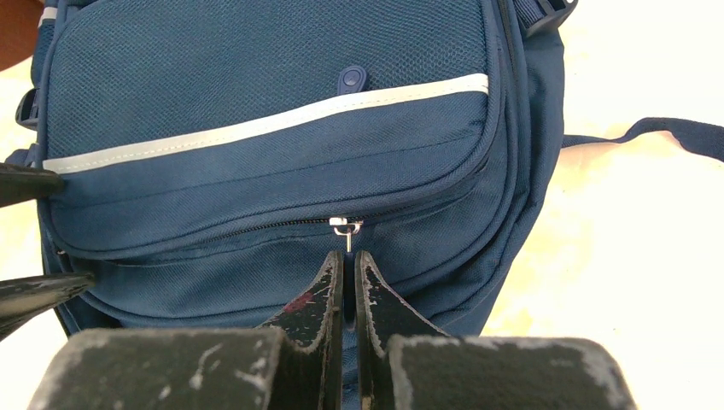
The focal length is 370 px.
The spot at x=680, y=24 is 0 millimetres above the work surface.
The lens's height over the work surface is 261 millimetres.
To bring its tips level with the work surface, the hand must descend 114 millimetres.
